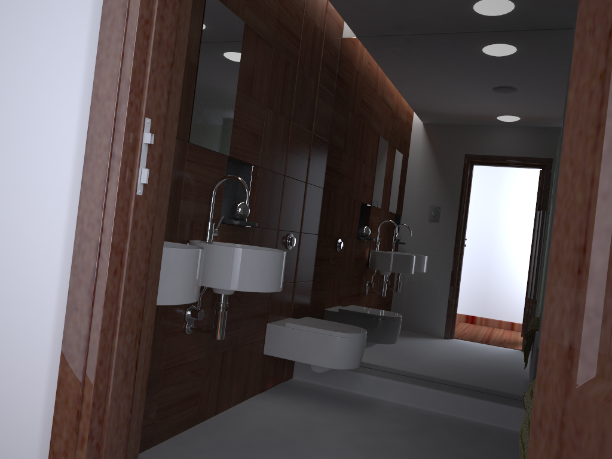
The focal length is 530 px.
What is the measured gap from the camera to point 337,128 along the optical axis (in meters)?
3.62

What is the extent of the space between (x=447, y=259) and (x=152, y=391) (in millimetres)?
1945

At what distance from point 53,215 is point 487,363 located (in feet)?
9.15

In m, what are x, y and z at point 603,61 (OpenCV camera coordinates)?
(0.32, -0.18, 0.57)

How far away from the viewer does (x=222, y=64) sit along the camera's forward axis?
2356mm

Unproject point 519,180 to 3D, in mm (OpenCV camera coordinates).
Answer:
(1268, -293, 3154)

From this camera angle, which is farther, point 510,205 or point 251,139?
point 510,205

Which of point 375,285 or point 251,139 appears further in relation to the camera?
point 375,285

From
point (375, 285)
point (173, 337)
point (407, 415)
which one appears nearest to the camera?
point (173, 337)

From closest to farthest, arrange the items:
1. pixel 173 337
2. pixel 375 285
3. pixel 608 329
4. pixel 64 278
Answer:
pixel 608 329
pixel 64 278
pixel 173 337
pixel 375 285

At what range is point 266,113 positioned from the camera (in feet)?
9.17

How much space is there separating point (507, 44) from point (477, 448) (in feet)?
7.60

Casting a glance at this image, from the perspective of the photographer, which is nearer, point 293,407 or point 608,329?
point 608,329

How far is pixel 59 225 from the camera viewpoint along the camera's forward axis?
1.02 metres

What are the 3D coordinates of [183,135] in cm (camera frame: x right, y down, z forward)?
(-50, -38, 216)

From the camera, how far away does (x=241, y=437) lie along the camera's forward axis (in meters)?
2.41

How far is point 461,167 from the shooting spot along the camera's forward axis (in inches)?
129

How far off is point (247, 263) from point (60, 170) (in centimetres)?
109

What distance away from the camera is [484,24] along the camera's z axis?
3178 mm

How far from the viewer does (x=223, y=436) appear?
2391 mm

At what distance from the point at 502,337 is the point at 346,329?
3.10 feet

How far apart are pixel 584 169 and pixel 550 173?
2.76 metres

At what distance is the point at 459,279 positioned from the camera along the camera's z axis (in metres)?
3.26
